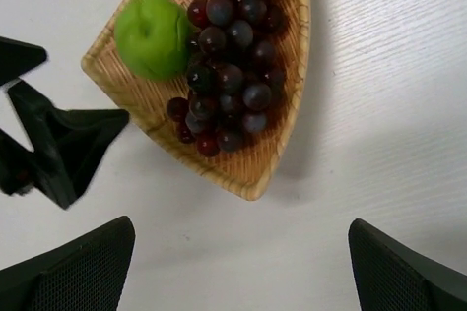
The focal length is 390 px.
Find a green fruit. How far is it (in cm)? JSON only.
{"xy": [152, 30], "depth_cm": 29.1}
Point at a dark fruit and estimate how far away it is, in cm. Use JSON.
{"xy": [195, 12], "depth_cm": 27.9}
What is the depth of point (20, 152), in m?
0.23
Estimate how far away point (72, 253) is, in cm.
10.4
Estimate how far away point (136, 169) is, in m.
0.41
